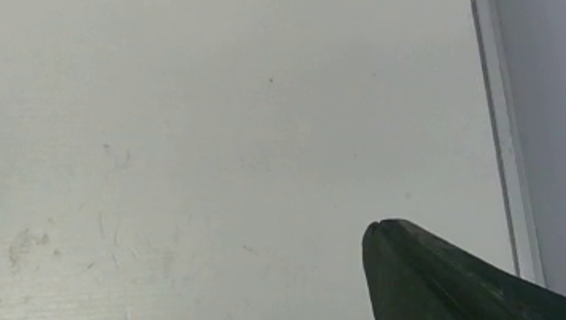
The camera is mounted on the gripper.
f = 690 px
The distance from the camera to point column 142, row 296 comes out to 45.1 cm.
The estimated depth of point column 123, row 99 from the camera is 48.3 cm.
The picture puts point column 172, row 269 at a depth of 45.9 cm.
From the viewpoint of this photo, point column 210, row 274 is 46.2 cm away.
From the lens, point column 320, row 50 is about 51.5 cm away.
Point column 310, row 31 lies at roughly 51.8 cm from the camera.
